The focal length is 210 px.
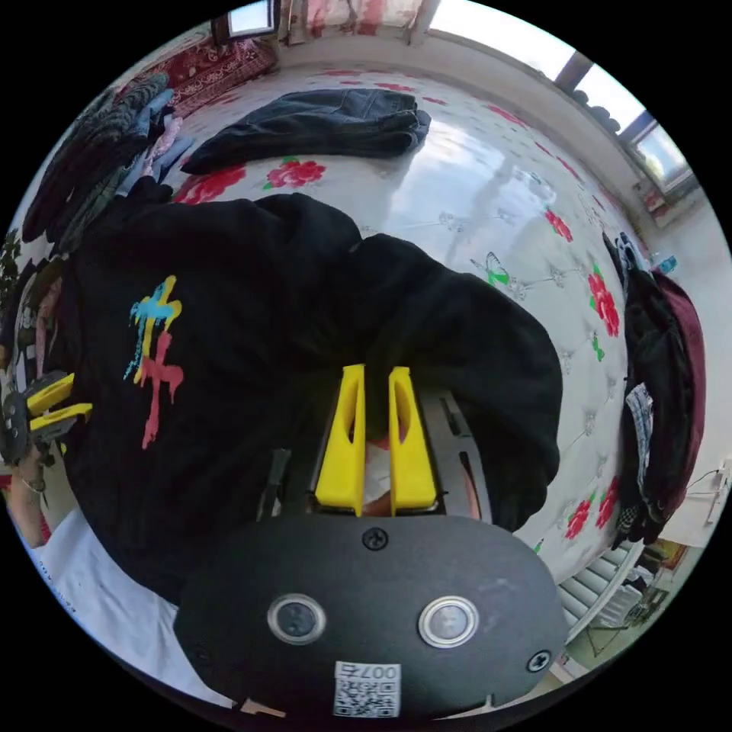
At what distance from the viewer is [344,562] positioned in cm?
3.9

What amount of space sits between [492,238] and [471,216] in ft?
0.12

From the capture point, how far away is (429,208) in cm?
20.5

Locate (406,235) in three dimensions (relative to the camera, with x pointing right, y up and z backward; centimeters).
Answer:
(4.3, 14.6, -19.7)

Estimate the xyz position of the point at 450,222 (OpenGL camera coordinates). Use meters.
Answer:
(0.100, 0.179, -0.205)

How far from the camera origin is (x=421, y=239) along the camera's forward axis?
0.20 m

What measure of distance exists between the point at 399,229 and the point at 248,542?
0.26 meters

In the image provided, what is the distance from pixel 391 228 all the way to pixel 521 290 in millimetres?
167

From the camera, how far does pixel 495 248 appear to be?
0.21 m

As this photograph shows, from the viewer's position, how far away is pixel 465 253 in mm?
201

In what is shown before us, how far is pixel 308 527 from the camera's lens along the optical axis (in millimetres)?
46

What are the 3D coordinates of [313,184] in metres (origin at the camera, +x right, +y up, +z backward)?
(-0.065, 0.231, -0.197)

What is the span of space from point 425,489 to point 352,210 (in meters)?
0.26

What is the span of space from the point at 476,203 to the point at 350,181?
171 millimetres

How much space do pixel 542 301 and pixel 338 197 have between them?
0.28m

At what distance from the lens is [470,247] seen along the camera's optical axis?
203 mm

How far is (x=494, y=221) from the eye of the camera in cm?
21.4

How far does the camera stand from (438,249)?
0.20 metres
